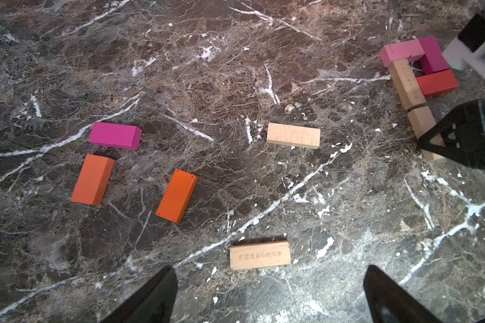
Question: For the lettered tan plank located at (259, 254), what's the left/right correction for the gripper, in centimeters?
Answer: 1.1 cm left

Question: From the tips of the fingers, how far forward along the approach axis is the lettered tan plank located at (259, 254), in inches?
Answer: Roughly 4.1 in

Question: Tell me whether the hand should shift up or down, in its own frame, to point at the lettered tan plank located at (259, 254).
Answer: Down

